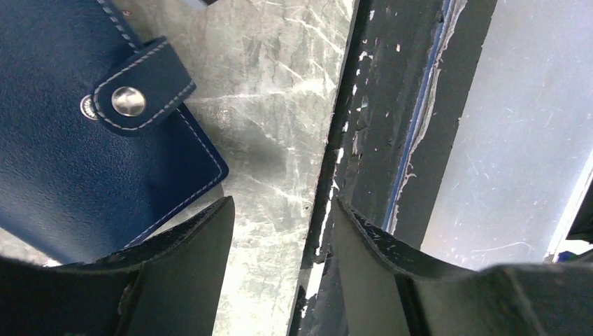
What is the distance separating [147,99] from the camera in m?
0.102

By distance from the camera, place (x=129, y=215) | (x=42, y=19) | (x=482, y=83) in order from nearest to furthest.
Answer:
1. (x=42, y=19)
2. (x=129, y=215)
3. (x=482, y=83)

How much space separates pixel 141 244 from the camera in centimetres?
8.7

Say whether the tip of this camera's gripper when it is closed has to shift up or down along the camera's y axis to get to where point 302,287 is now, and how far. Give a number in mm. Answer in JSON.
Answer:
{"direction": "down", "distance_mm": 66}

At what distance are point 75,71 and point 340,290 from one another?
0.708 ft

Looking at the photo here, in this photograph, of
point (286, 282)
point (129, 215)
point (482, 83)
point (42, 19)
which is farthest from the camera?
point (482, 83)

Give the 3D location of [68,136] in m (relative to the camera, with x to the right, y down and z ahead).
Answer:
(-0.079, -0.012, 0.103)

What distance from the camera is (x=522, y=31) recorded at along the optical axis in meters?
0.249

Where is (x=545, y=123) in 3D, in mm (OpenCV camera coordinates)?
(279, -52, 333)

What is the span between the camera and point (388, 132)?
20.7 centimetres

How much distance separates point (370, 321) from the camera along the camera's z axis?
0.078 m

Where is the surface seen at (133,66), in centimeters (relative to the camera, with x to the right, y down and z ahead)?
(-5.3, -3.3, 9.7)

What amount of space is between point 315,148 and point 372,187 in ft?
0.200

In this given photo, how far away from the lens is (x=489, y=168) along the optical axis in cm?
29.5

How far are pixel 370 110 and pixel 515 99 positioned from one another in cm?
18.2

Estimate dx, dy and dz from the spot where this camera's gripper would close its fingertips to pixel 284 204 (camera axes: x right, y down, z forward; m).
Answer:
(-0.001, 0.004, 0.033)

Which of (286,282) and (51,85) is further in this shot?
(286,282)

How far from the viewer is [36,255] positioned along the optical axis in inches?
4.84

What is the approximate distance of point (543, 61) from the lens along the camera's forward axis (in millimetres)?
286

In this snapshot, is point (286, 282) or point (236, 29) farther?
point (286, 282)

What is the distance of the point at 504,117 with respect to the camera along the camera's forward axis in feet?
0.915

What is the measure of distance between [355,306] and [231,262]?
0.322 ft

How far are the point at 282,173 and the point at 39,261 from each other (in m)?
0.117

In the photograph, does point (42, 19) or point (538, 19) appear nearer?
point (42, 19)

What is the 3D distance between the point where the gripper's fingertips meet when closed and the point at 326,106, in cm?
6.5

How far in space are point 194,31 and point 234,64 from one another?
0.022 metres

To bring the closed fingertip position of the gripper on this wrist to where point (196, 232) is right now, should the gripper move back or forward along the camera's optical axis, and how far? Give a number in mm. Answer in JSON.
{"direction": "back", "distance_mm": 53}
